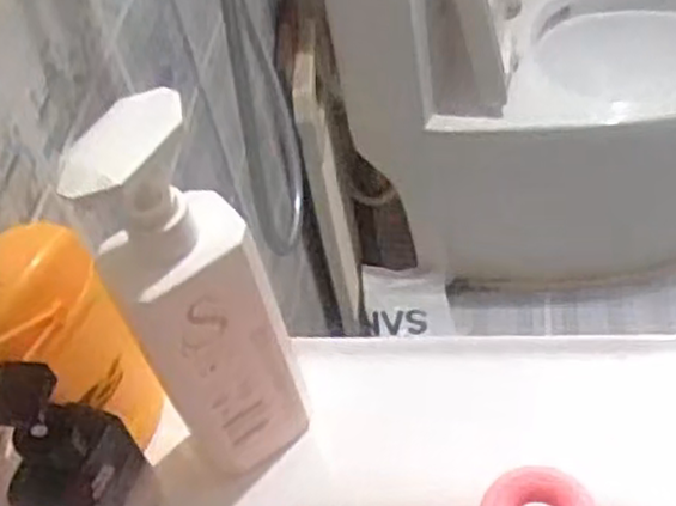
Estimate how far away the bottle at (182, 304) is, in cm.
47.5
